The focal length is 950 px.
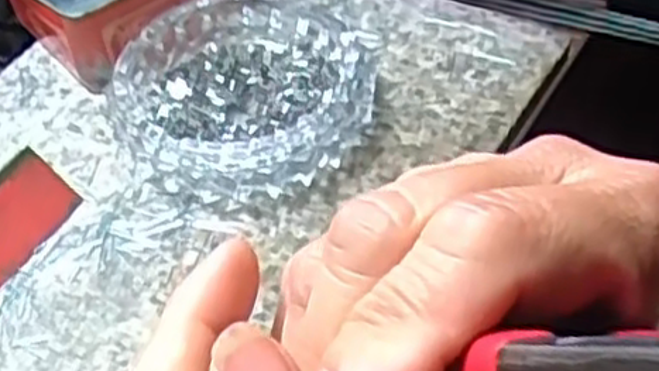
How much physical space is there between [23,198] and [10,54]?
0.412ft

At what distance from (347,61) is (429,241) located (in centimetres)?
32.4

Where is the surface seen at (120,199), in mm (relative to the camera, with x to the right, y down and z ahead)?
(-98, 7, 442)

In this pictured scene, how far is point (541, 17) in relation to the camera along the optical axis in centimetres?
51.4

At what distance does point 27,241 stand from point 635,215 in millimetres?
324

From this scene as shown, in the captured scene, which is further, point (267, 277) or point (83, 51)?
point (83, 51)

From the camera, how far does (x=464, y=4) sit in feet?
1.71

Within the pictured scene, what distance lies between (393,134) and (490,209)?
0.32 m

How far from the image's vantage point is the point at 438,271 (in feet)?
0.47

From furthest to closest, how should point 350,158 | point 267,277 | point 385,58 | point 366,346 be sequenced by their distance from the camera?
1. point 385,58
2. point 350,158
3. point 267,277
4. point 366,346

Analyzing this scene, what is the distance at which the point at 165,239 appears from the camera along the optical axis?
1.386ft

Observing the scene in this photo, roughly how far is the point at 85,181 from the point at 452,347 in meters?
0.34

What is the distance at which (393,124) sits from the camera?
46.4 centimetres

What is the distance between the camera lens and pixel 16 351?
38.5cm

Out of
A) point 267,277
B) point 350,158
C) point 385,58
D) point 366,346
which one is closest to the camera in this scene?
point 366,346

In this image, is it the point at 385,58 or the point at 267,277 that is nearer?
the point at 267,277

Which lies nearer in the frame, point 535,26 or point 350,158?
point 350,158

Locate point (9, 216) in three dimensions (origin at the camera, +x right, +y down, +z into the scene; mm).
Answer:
(-144, 14, 419)

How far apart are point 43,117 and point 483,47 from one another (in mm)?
230

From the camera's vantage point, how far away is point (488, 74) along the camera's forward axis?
484 mm

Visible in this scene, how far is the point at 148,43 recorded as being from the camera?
0.47 metres

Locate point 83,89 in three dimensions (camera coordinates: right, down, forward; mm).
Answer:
(-129, -51, 495)

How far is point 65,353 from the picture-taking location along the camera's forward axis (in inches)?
15.15
